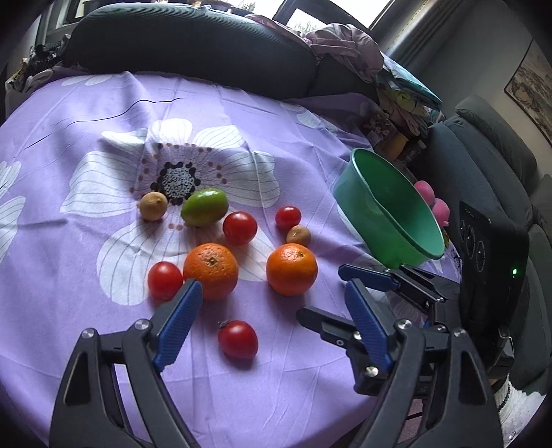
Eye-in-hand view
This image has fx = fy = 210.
- Can you tell how far the green bowl at [411, 248] is from the camera (inches)? Round it.
- About 8 inches
- depth from camera for point [107, 185]
In inches, please. Round it.
- About 6 inches
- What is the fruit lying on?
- A purple cloth with white flowers.
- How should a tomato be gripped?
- Gently, without squeezing it.
- From the camera's point of view, is point [385, 171] or point [126, 189] farther away?
- Point [385, 171]
- The green fruit at [204, 207] is how far from the camera (inches)? Round it.
- About 7 inches
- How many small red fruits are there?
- There are four small red fruits.
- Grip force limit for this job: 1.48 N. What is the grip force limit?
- The grip force limit is 1.48 N.
